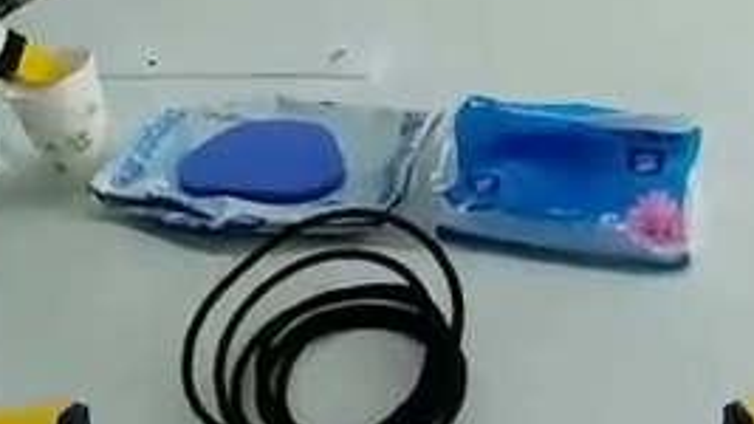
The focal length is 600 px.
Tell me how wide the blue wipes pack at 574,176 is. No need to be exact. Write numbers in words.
Eight centimetres
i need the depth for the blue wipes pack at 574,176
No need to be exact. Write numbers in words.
Thirty-one centimetres
